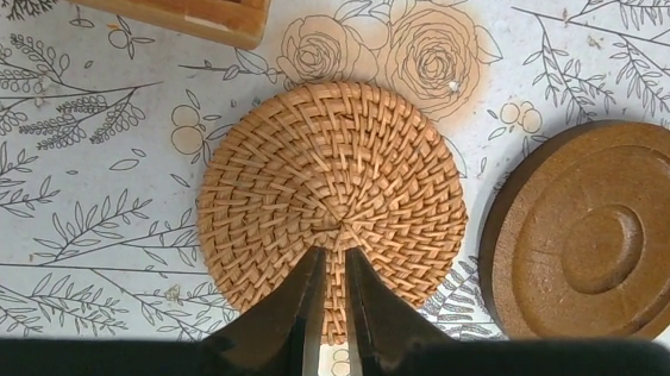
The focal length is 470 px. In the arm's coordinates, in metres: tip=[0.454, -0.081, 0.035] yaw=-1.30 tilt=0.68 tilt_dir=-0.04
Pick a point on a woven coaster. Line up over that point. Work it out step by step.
Woven coaster: pixel (337, 168)
Going straight down, the gripper lands at: (321, 240)
Error right in the image ≈ 0.005 m
Error up in the image ≈ 0.026 m
Image right, in the arm's axes = (cos(yaw), sin(yaw)) = (cos(-1.30), sin(-1.30)) = (0.267, -0.964)
Image up, in the arm's axes = (-sin(yaw), cos(yaw)) = (0.964, 0.267)
Move = error right · image right + error up · image up = 0.005 · (0.267, -0.964) + 0.026 · (0.964, 0.267) = (0.026, 0.002) m
Target = tip + move = (0.454, -0.081) + (0.026, 0.002) = (0.480, -0.079) m
Length of the move = √(0.026² + 0.002²) = 0.026 m
Lined up before moving (within 0.02 m)? 0.026 ≥ 0.02, so no
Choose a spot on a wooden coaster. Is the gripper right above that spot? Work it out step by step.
Wooden coaster: pixel (599, 231)
Going straight down, the gripper lands at: (321, 240)
Error right in the image ≈ 0.118 m
Error up in the image ≈ -0.006 m
Image right, in the arm's axes = (cos(yaw), sin(yaw)) = (cos(-1.30), sin(-1.30)) = (0.267, -0.964)
Image up, in the arm's axes = (-sin(yaw), cos(yaw)) = (0.964, 0.267)
Move = error right · image right + error up · image up = 0.118 · (0.267, -0.964) + (-0.006) · (0.964, 0.267) = (0.026, -0.115) m
Target = tip + move = (0.454, -0.081) + (0.026, -0.115) = (0.480, -0.196) m
Length of the move = √(0.026² + (-0.115)²) = 0.118 m
Lined up (within 0.02 m)? 0.118 ≥ 0.02, so no
